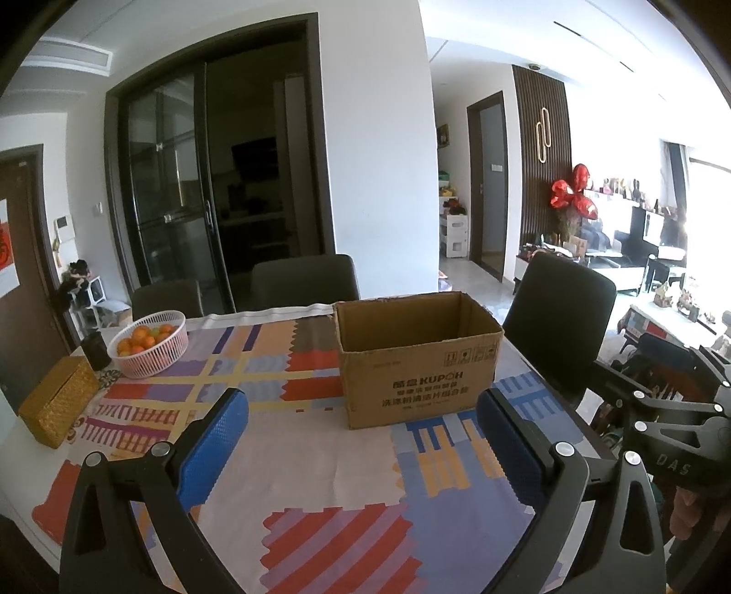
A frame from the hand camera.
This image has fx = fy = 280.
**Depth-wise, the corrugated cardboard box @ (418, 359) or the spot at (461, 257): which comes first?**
the corrugated cardboard box @ (418, 359)

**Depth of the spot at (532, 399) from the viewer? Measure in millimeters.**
411 mm

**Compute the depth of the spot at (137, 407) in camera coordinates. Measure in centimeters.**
42.7 cm

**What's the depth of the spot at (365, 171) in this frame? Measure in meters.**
1.347 m

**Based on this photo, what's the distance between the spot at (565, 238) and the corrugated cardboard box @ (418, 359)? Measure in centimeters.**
278.2 cm

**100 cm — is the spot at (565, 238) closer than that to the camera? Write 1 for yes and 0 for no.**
0

